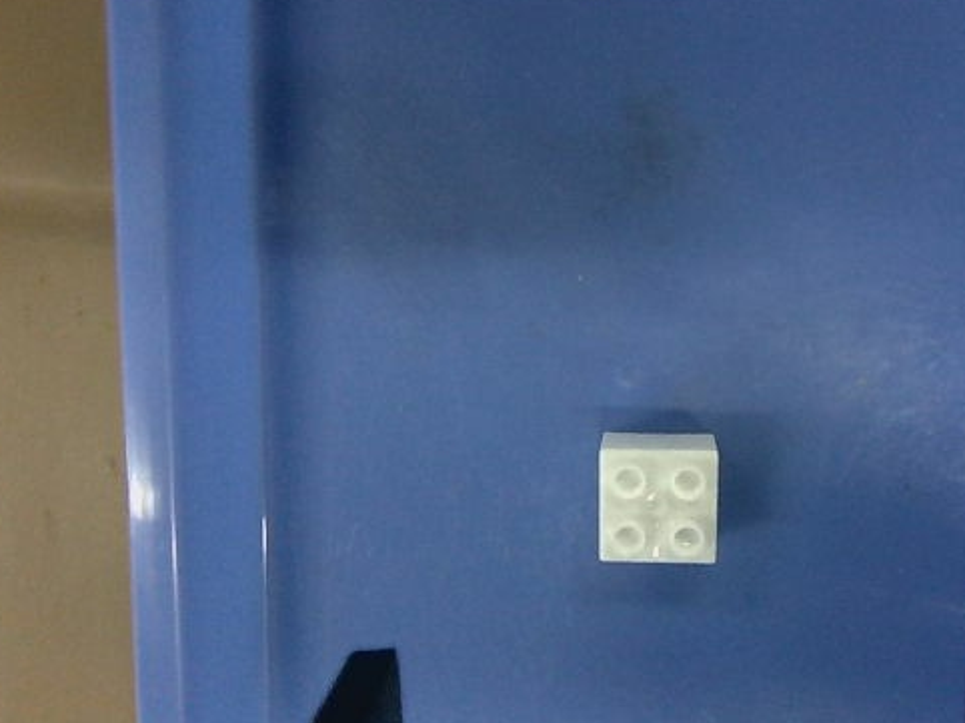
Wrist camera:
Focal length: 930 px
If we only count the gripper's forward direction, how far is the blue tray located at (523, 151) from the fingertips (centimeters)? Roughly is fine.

Approx. 11 centimeters

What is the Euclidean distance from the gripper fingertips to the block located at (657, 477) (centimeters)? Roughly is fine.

Approx. 9 centimeters

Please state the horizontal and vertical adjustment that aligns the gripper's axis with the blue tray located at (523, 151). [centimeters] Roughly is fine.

Left by 4 centimeters / up by 9 centimeters

